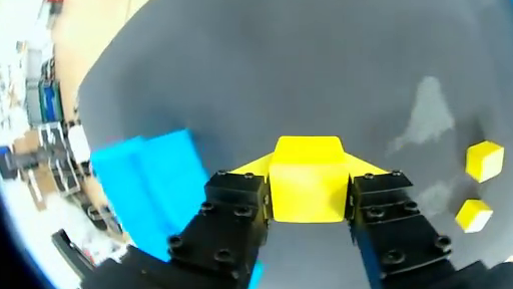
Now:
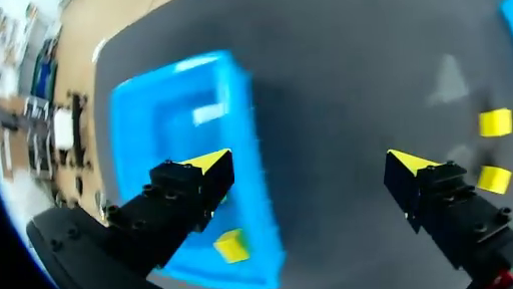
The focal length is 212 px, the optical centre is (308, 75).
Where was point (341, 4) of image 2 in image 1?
[265, 23]
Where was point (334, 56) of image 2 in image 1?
[263, 102]
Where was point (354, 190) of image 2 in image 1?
[309, 231]
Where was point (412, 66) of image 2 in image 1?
[370, 101]
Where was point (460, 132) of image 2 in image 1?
[435, 170]
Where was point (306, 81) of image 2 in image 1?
[237, 135]
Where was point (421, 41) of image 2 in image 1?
[385, 60]
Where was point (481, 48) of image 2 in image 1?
[477, 52]
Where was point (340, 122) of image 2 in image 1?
hidden
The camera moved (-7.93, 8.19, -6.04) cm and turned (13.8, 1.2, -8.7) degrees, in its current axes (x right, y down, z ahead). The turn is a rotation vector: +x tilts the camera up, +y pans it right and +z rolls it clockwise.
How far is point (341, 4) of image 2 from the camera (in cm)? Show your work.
In image 1: (265, 23)
Lens distortion: small
Corrected for the turn = (265, 23) rotated by (-13.8, -1.2, 8.7) degrees = (266, 69)
Shift in x = 266 - 341 = -75 px
Pixels from centre = 266 - 308 = -42 px
Depth = (focal length · move right - pixels from centre · move ahead) / shift = (212 · (-7.93) - (-42) · (-6.04)) / (-75) = (-1681.16 - 253.68) / (-75) = -1934.84 / (-75) = 25.8 cm
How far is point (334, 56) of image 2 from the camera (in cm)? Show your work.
In image 1: (263, 102)
Lens distortion: small
Corrected for the turn = (263, 102) rotated by (-13.8, -1.2, 8.7) degrees = (248, 149)
Shift in y = 149 - 56 = 93 px
Pixels from centre = 149 - 75 = 74 px
Depth = (focal length · move down - pixels from centre · move ahead) / shift = (212 · 8.19 - 74 · (-6.04)) / 93 = (1736.28 - (-446.96)) / 93 = 2183.24 / 93 = 23.5 cm
